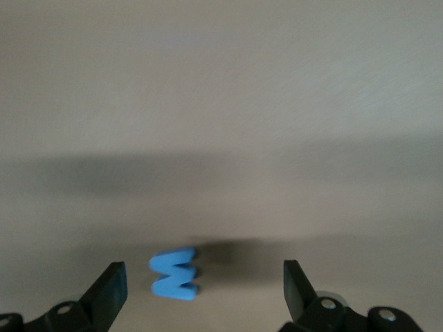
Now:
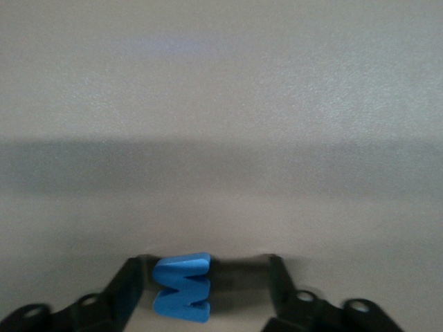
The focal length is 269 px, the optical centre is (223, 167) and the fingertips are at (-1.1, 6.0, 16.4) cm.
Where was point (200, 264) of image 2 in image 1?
[184, 255]
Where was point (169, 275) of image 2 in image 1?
[161, 264]
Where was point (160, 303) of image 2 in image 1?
[155, 286]
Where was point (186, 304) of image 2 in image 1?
[176, 286]
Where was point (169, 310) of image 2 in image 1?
[164, 291]
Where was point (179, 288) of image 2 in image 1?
[170, 274]
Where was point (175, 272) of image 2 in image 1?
[165, 262]
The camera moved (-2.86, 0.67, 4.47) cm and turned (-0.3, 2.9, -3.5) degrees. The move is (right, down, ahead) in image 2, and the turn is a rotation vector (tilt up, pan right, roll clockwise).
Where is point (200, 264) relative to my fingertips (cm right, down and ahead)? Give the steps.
Match in image 1: (184, 255)
Lens distortion: small
With the camera's turn undone = (184, 255) rotated by (0.3, -2.9, 3.5) degrees = (165, 251)
Parallax in x = 165 − 200 = -35 px
Pixels from centre = 165 − 223 = -58 px
Depth = (focal length × move right − pixels from centre × move ahead) ÷ parallax = (269 × (-2.86) − (-58) × 4.47) ÷ (-35) = (-769.34 − (-259.26)) ÷ (-35) = -510.08 ÷ (-35) = 14.6 cm
Right of the camera = (x − centre x) × depth ÷ focal length = (200 − 223) × 14.6 ÷ 269 = -1.2 cm
Down from the camera = (y − centre y) × depth ÷ focal length = (264 − 167) × 14.6 ÷ 269 = 5.3 cm
From the fingertips = (right, down, depth) − fingertips = (-1.2, 5.3, 14.6) − (-1.1, 6.0, 16.4) = (-0.1, -0.7, -1.8) cm
If I closed now, would that point be between the fingertips? yes
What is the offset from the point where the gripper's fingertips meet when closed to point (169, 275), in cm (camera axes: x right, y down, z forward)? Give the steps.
Match in image 1: (161, 264)
Lens distortion: small
With the camera's turn undone = (161, 264) rotated by (0.3, -2.9, 3.5) degrees = (141, 259)
Parallax in x = 141 − 169 = -28 px
Pixels from centre = 141 − 223 = -82 px
Depth = (focal length × move right − pixels from centre × move ahead) ÷ parallax = (269 × (-2.86) − (-82) × 4.47) ÷ (-28) = (-769.34 − (-366.54)) ÷ (-28) = -402.8 ÷ (-28) = 14.4 cm
Right of the camera = (x − centre x) × depth ÷ focal length = (169 − 223) × 14.4 ÷ 269 = -2.9 cm
Down from the camera = (y − centre y) × depth ÷ focal length = (275 − 167) × 14.4 ÷ 269 = 5.8 cm
From the fingertips = (right, down, depth) − fingertips = (-2.9, 5.8, 14.4) − (-1.1, 6.0, 16.4) = (-1.8, -0.2, -2.0) cm
If I closed now, would that point be between the fingertips? yes
